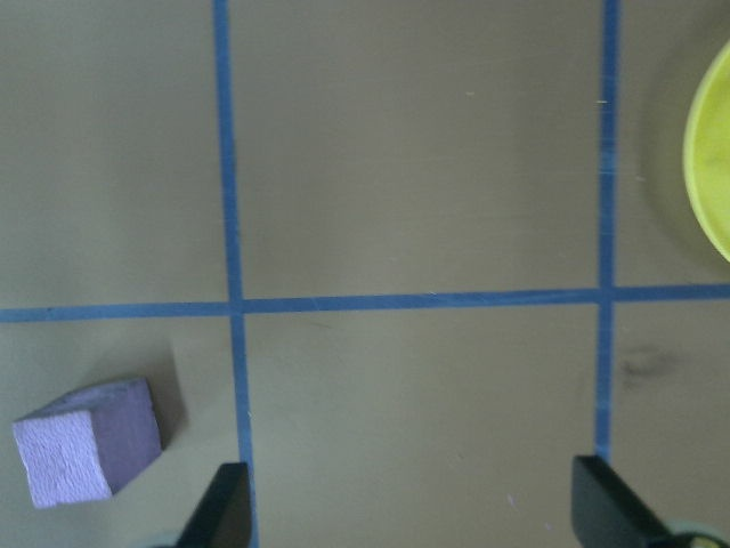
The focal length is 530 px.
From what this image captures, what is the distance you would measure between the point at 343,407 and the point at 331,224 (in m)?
0.121

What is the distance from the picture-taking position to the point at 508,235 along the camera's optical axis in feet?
1.065

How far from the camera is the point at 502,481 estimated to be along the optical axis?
1.126ft

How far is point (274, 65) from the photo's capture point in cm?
33.0

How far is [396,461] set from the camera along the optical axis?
13.80 inches

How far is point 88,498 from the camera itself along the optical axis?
30.4 centimetres

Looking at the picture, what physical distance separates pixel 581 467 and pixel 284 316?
23.8 cm

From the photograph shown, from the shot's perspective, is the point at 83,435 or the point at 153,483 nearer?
the point at 83,435

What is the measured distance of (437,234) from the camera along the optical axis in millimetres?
330

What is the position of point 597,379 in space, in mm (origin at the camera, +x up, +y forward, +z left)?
(-66, 328, -142)

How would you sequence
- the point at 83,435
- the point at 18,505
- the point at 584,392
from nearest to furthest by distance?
the point at 83,435 → the point at 584,392 → the point at 18,505

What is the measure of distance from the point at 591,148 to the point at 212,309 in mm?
259

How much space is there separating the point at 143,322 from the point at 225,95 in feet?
0.530

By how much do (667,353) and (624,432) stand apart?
0.184ft

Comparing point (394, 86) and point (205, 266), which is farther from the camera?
point (205, 266)

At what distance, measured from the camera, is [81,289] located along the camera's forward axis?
362 mm

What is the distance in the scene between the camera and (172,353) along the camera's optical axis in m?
0.360

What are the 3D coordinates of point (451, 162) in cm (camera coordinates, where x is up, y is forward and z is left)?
(6.8, 32.4, -5.0)

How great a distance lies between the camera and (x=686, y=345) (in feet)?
1.048

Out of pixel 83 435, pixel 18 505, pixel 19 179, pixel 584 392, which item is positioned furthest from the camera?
pixel 18 505

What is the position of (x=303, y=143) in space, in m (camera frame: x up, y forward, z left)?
(0.082, 0.333, 0.041)

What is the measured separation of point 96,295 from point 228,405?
11.8 cm

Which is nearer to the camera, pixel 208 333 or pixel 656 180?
pixel 656 180
